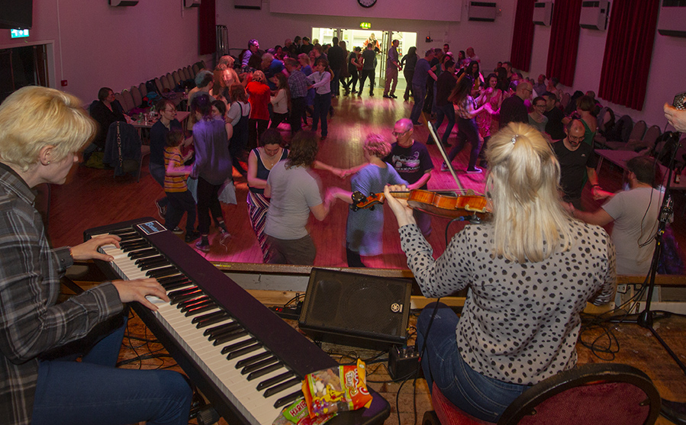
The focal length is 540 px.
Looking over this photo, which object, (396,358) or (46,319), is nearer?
(46,319)

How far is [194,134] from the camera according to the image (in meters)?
4.70

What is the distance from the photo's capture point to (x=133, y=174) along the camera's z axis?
708 centimetres

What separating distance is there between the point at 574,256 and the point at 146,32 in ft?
35.2

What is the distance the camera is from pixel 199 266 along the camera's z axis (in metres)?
2.11

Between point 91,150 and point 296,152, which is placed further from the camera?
point 91,150

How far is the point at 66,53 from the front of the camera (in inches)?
297

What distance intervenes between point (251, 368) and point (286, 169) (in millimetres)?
2122

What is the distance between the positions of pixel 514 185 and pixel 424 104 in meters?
10.5

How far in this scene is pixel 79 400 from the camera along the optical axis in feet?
5.22

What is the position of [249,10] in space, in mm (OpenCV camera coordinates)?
(-2858, -6255, 16643)

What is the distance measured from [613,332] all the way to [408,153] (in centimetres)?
219

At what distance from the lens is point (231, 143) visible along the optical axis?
722cm

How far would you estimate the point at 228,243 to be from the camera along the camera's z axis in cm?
517

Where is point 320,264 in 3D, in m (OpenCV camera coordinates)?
(-0.18, 0.43, 4.49)

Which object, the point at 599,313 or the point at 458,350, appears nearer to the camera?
the point at 458,350

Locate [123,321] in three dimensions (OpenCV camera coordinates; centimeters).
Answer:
(-83, 41, 214)

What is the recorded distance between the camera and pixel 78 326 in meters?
1.54

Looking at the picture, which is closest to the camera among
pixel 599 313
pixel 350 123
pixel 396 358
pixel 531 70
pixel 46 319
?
pixel 46 319

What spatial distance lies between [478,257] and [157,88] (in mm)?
10021

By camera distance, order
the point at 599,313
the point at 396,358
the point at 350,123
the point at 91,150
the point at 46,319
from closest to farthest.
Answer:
the point at 46,319 < the point at 396,358 < the point at 599,313 < the point at 91,150 < the point at 350,123

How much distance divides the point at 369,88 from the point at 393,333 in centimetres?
1462

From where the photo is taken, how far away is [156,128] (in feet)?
16.0
